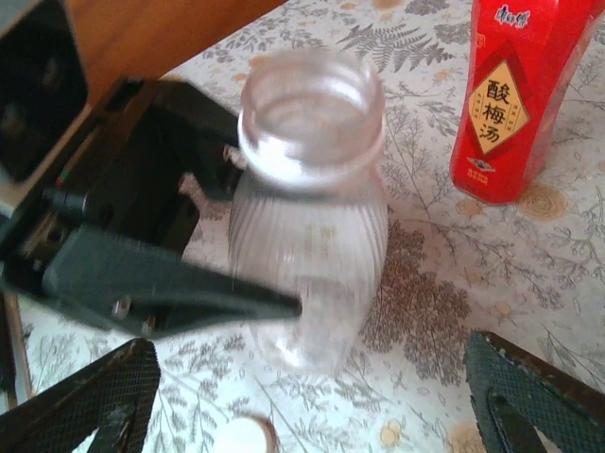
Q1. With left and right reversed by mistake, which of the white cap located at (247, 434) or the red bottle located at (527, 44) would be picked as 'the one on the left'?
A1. the red bottle

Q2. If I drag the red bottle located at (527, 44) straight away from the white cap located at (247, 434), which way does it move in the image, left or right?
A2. right

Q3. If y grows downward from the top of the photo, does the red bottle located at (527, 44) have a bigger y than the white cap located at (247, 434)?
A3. no

